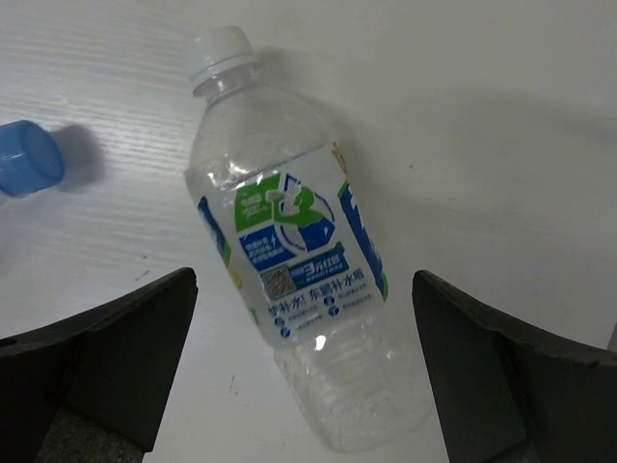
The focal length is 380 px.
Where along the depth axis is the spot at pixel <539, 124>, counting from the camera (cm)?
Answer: 20.7
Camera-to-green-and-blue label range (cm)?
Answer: 14.7
